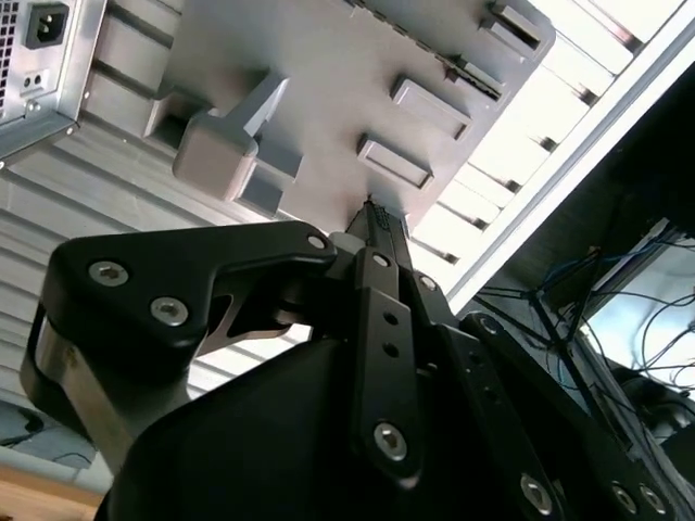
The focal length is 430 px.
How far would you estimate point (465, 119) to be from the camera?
0.293 meters

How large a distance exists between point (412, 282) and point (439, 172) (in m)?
0.219

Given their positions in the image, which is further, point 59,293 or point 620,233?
point 620,233

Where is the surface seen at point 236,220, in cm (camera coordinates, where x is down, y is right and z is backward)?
(-3.0, -9.3, -36.2)

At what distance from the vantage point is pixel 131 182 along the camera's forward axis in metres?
0.343

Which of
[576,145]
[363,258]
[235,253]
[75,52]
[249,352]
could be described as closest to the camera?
[235,253]

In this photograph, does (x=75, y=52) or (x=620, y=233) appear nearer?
(x=75, y=52)

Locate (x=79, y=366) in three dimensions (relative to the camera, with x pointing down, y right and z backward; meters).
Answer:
(0.019, -0.046, -0.074)

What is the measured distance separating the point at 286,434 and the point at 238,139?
142 millimetres

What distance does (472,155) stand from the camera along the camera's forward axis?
32.5cm

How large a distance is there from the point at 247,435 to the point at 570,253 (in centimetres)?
141.7

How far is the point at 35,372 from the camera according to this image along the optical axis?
0.280 ft

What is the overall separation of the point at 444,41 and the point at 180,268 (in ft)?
0.848

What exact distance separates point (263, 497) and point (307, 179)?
29.1 centimetres

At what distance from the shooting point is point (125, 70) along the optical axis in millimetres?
297

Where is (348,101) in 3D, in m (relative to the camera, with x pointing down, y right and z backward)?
(-0.109, 0.001, -0.300)

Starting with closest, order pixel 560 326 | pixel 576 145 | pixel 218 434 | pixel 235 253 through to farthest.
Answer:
1. pixel 218 434
2. pixel 235 253
3. pixel 576 145
4. pixel 560 326

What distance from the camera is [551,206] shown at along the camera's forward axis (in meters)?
0.347

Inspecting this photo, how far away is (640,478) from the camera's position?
0.086 metres

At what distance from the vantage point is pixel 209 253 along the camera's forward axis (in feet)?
0.307

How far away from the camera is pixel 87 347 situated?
73mm

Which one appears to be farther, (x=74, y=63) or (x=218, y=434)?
(x=74, y=63)
